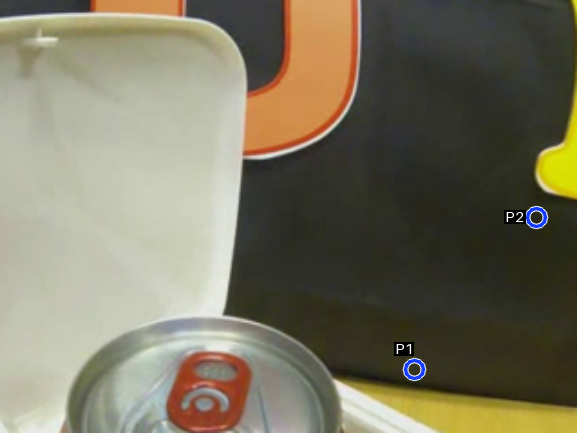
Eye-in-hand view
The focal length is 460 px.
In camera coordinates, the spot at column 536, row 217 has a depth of 15 inches.
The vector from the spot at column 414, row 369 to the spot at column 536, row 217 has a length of 10 inches.
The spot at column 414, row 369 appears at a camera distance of 19 inches.
